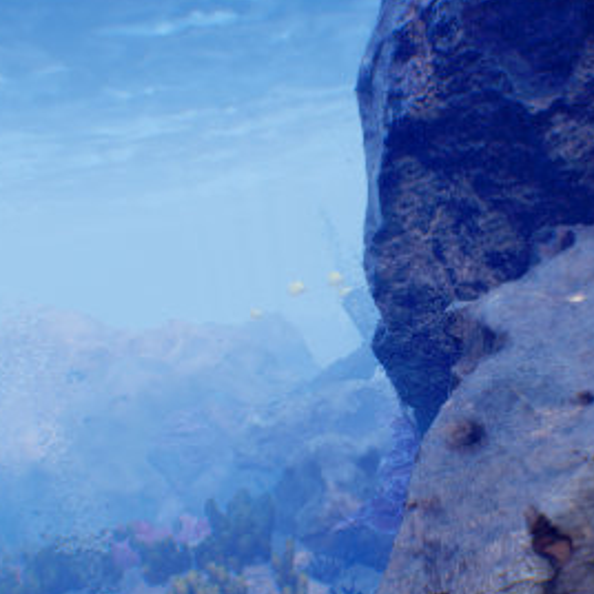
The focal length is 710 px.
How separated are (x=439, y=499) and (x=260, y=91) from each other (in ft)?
97.0

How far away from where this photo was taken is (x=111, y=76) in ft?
86.0

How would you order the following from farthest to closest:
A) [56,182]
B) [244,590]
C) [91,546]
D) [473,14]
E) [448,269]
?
[56,182]
[91,546]
[244,590]
[448,269]
[473,14]

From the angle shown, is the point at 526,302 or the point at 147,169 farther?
the point at 147,169

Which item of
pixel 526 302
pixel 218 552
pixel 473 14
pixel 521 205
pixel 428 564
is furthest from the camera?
pixel 218 552

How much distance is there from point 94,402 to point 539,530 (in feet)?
65.2

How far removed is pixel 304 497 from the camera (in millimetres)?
11725

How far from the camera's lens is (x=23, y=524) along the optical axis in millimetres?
19655

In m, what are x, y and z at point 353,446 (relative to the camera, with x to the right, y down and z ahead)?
(0.96, 2.42, 11.25)

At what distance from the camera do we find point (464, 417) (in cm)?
381

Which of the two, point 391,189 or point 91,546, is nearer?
point 391,189

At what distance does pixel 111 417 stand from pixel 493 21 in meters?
18.9

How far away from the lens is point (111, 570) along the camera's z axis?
1075 cm

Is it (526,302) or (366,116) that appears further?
(366,116)

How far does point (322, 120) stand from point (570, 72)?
36508 millimetres

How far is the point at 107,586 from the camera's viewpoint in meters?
10.6

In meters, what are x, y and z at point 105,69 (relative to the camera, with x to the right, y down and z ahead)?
(-5.76, -7.15, 25.36)

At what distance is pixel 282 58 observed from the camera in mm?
26820

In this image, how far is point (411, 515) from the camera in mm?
3466

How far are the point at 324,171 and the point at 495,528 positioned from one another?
63307mm

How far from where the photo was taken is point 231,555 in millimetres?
10048

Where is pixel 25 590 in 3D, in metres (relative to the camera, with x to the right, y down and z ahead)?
(-3.40, 3.87, 9.87)

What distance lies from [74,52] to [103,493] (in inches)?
502
